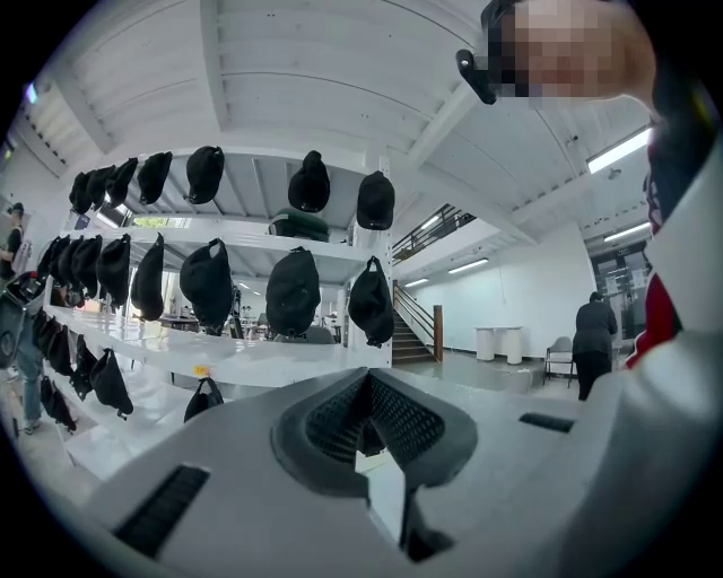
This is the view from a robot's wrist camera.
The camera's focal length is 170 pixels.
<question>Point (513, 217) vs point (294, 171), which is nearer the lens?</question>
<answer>point (294, 171)</answer>
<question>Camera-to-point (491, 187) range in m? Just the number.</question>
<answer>1.747</answer>
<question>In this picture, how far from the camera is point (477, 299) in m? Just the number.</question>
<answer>3.816</answer>
